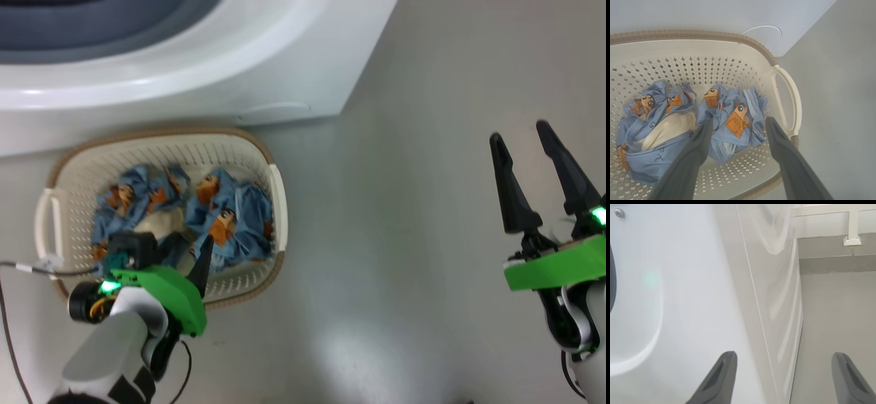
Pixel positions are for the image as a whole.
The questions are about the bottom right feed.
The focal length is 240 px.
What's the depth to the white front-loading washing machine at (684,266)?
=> Looks like 22.4 centimeters.
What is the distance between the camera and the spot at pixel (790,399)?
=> 48.3 centimeters from the camera.
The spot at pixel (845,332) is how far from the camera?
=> The camera is 62.3 centimeters from the spot at pixel (845,332).
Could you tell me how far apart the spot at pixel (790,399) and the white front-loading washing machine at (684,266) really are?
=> About 37.9 centimeters, straight-line.
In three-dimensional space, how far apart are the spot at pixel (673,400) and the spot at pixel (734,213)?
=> It comes to 29.0 centimeters.
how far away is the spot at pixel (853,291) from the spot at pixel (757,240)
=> approx 60.8 centimeters
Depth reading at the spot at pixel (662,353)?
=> It's about 30.9 centimeters away.
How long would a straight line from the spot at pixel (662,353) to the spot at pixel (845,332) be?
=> Roughly 49.3 centimeters.
